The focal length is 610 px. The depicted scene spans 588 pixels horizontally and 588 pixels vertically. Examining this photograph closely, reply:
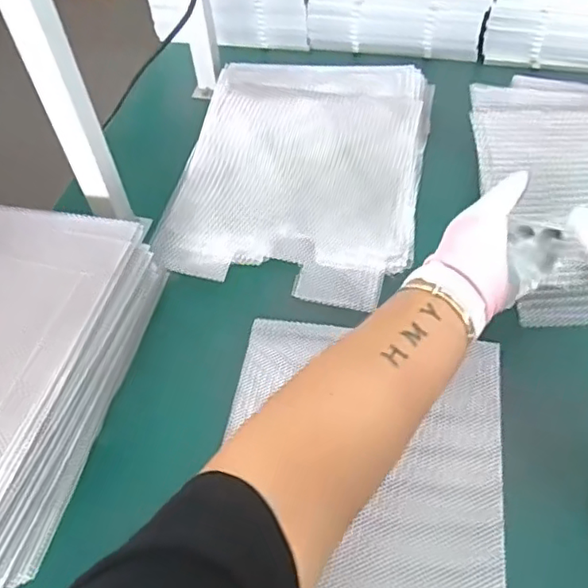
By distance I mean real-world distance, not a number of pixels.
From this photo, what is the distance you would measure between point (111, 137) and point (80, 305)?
39.1 cm

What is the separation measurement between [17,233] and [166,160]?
12.95 inches

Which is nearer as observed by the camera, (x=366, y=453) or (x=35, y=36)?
(x=366, y=453)

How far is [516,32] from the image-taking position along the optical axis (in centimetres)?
84.7

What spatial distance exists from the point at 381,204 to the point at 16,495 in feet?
1.493

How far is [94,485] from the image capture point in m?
0.549

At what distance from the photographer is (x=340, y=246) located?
26.12 inches

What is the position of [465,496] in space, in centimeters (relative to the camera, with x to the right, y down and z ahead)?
(14.6, 17.2, 51.7)

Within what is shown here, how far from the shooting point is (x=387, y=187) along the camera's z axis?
2.262 feet

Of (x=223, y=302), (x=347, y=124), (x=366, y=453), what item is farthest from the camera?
(x=347, y=124)

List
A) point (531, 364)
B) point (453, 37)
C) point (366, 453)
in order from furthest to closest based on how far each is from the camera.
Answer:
1. point (453, 37)
2. point (531, 364)
3. point (366, 453)

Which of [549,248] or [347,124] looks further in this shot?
[347,124]

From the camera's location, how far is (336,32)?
912 mm

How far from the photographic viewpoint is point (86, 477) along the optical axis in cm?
55.3

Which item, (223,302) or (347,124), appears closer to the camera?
(223,302)

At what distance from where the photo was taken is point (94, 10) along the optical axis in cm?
168.0

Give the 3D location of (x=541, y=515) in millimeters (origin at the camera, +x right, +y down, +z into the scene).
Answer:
(205, 183, 502)

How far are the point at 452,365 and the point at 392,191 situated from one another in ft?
1.021

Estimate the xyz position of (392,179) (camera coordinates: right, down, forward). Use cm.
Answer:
(11.2, -13.2, 69.5)

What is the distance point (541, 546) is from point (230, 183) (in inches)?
19.13

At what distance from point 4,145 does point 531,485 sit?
2.365m

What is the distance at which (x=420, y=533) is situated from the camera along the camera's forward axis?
1.640 ft

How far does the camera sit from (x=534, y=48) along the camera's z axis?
852mm
